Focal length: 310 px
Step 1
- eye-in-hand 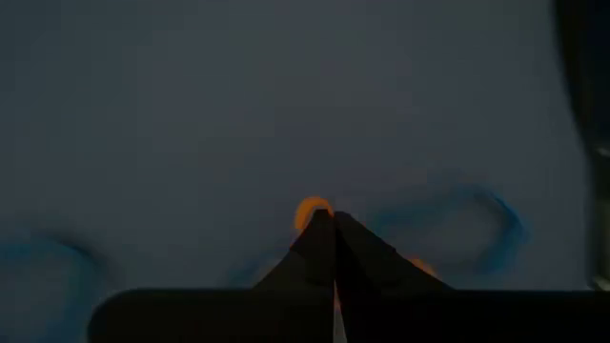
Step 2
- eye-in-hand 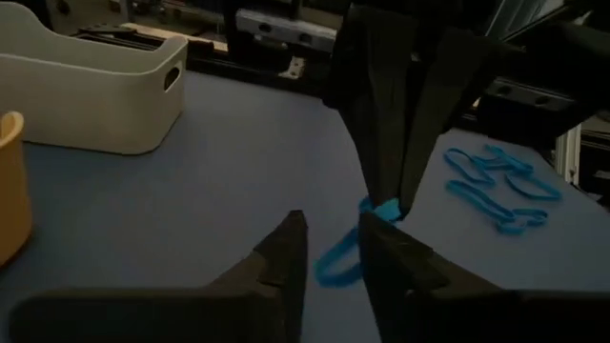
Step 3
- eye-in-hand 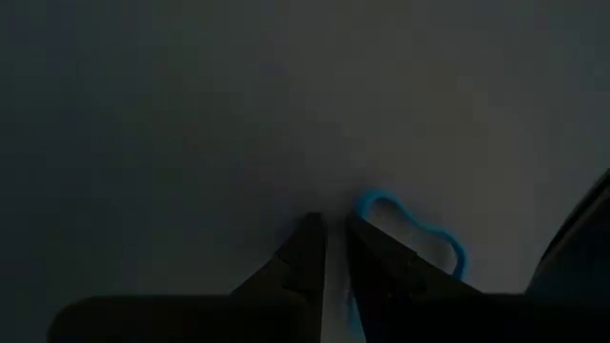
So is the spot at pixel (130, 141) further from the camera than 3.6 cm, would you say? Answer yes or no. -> Yes.
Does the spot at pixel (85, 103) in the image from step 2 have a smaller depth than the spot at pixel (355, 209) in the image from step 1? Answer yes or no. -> No.
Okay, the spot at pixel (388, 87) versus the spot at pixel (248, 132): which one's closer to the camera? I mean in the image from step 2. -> The spot at pixel (388, 87).
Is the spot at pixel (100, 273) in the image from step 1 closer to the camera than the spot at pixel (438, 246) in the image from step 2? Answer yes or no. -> Yes.
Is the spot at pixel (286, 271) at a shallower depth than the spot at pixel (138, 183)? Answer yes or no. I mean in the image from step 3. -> Yes.
